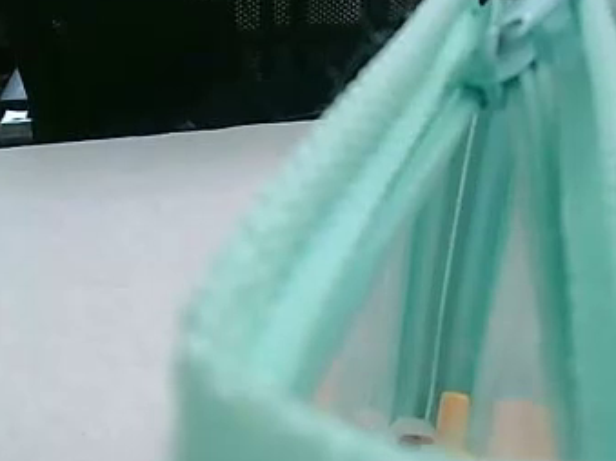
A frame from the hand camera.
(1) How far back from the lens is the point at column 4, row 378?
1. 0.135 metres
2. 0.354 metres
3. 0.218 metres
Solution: 2
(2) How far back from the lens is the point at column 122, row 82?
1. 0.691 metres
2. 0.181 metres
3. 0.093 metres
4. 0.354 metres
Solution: 1
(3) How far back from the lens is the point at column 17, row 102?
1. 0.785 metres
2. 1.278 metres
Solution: 1
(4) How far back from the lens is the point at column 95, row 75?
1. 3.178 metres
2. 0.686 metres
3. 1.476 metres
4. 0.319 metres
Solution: 2
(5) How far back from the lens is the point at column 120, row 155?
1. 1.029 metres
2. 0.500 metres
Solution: 2
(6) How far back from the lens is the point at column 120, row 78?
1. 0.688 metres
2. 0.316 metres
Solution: 1
